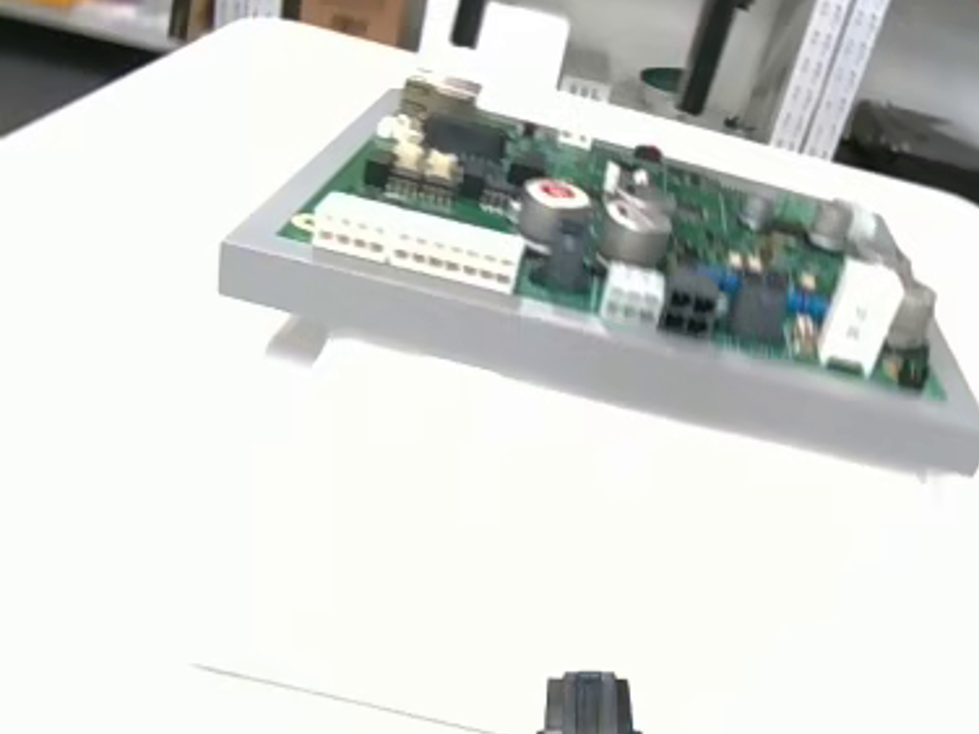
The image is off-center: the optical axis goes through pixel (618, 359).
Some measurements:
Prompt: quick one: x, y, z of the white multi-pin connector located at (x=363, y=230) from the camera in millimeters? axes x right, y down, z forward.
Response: (-64, -32, 260)

